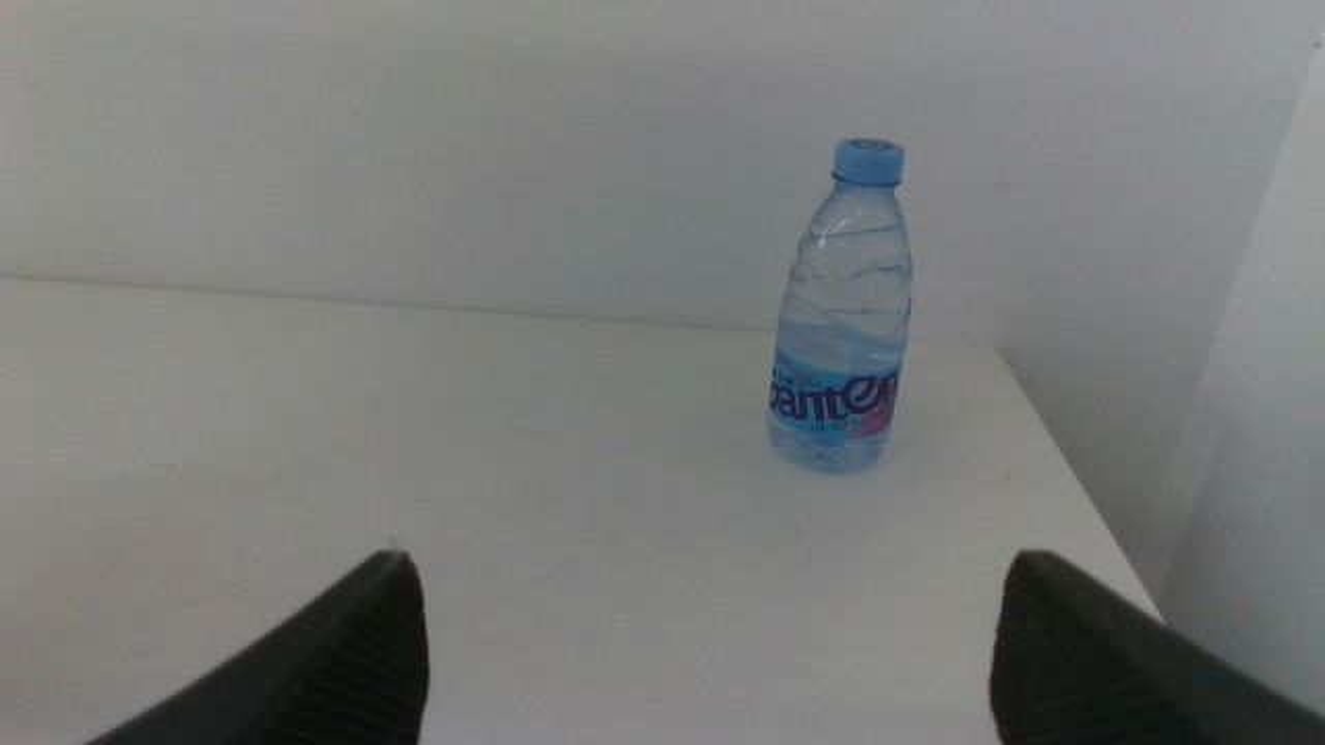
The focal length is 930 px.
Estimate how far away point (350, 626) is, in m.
0.095
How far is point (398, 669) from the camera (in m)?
0.107
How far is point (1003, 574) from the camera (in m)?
0.431
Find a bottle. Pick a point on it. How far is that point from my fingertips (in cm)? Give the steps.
Where the fingertips would meet: at (714, 620), depth ~ 11.9 cm
Bottle: at (843, 317), depth ~ 44.7 cm
Ahead = object depth - fingertip depth = 44.7 - 11.9 = 32.8 cm
Right of the fingertips ~ 8.0 cm
Down from the fingertips ~ -5.7 cm
Distance = sqrt(ahead**2 + right**2 + down**2) = sqrt(32.8**2 + 8.0**2 + (-5.7)**2) = 34.2 cm
